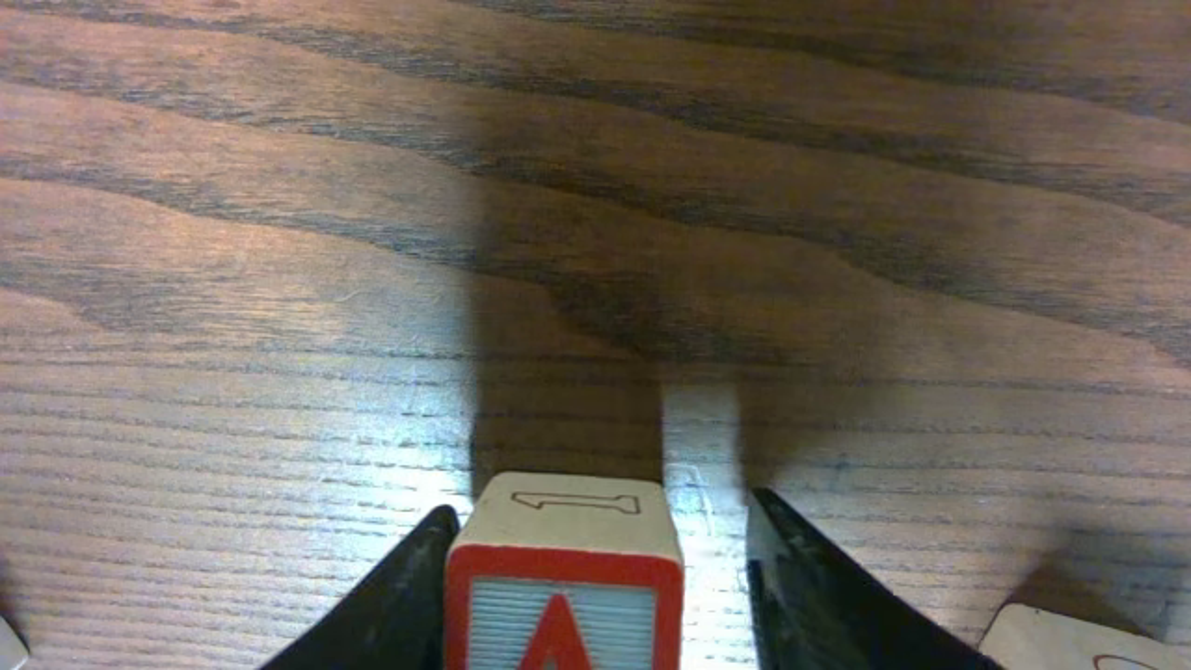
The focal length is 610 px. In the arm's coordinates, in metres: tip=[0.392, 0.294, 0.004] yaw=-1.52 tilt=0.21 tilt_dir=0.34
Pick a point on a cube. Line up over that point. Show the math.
Cube: at (562, 600)
Where the gripper would land: (589, 553)
Error right in the picture ≈ -0.003 m
Error up in the picture ≈ 0.004 m
Picture right, in the arm's axes = (cos(yaw), sin(yaw)) = (cos(-1.52), sin(-1.52)) = (0.051, -0.999)
Picture up, in the arm's axes = (-sin(yaw), cos(yaw)) = (0.999, 0.051)
Move = error right × picture right + error up × picture up = -0.003 × (0.051, -0.999) + 0.004 × (0.999, 0.051) = (0.004, 0.003) m
New position = tip + move = (0.392, 0.294) + (0.004, 0.003) = (0.396, 0.297) m
Length of the move = √(0.004² + 0.003²) = 0.005 m
Lined up before moving (within 0.02 m)? 0.005 < 0.02, so yes
